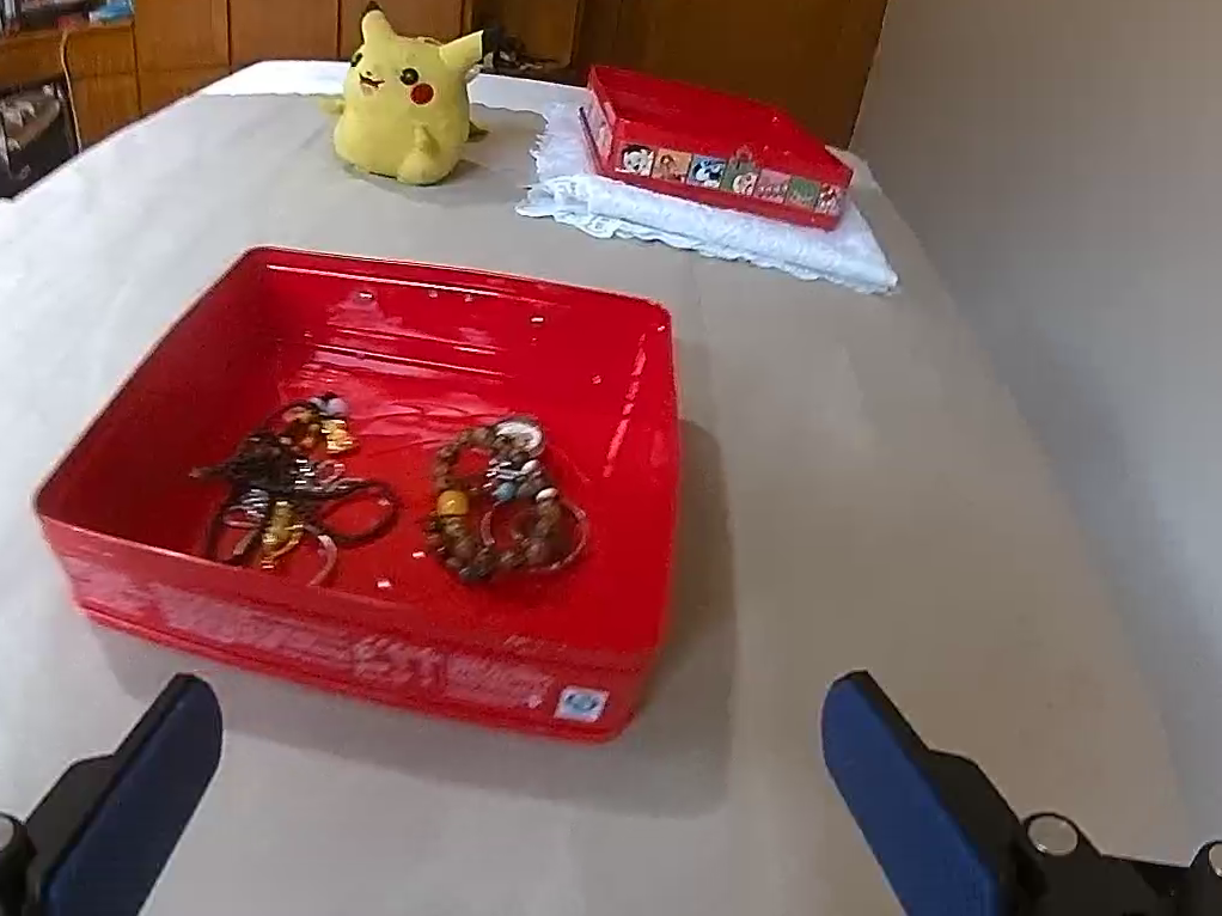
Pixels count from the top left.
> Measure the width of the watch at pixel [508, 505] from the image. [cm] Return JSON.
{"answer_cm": 6.6}
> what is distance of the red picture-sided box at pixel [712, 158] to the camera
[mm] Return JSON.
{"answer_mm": 602}
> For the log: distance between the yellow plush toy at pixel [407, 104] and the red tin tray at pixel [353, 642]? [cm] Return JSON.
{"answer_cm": 49.4}
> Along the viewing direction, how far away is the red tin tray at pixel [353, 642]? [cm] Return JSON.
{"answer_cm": 24.6}
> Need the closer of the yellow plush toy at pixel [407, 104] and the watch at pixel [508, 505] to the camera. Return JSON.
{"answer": "watch"}
